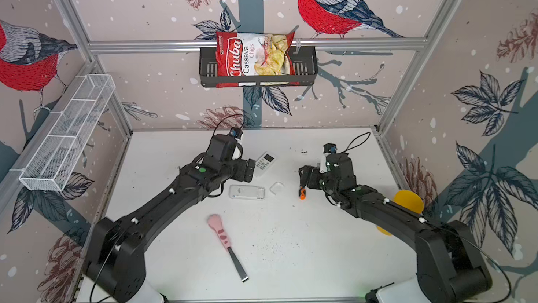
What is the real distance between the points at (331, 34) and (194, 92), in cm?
57.5
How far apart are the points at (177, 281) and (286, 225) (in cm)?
39.8
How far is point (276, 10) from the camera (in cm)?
90.3
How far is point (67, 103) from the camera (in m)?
0.81
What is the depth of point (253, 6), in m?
0.89
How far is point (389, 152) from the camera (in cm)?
120.3
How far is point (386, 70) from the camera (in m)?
1.05
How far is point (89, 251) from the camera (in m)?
0.46
